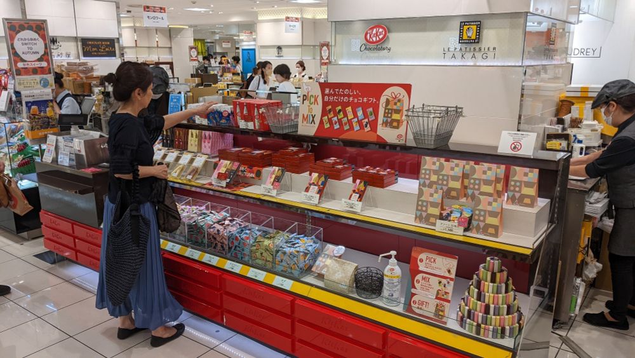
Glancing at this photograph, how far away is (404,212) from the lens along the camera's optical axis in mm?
2703

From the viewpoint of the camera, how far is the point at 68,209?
14.3 ft

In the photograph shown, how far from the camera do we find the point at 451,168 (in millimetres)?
2477

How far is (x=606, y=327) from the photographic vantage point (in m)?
3.57

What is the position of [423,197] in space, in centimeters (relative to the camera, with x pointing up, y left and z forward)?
(-10, -57, 252)

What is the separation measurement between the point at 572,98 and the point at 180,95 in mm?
4032

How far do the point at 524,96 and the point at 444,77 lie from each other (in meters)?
0.73

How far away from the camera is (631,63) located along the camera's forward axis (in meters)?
6.20

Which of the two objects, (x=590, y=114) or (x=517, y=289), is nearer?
(x=517, y=289)

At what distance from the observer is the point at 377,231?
3.09 meters

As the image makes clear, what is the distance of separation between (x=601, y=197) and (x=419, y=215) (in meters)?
2.13

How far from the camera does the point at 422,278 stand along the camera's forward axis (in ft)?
7.93

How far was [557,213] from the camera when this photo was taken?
2.46 metres

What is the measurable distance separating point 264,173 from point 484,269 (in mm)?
1646

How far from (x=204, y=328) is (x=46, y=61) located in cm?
372

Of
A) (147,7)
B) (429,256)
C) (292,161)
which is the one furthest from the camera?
(147,7)

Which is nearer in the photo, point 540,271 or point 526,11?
point 540,271

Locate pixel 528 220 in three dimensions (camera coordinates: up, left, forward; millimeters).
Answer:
(-204, -1025, 2275)

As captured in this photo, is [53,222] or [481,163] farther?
[53,222]

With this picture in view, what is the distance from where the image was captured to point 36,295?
13.4 ft

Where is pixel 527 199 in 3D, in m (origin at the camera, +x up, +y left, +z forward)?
(-0.10, -1.05, 2.33)

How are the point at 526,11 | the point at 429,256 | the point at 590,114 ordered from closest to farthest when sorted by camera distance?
the point at 429,256
the point at 526,11
the point at 590,114

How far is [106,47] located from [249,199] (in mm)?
7943
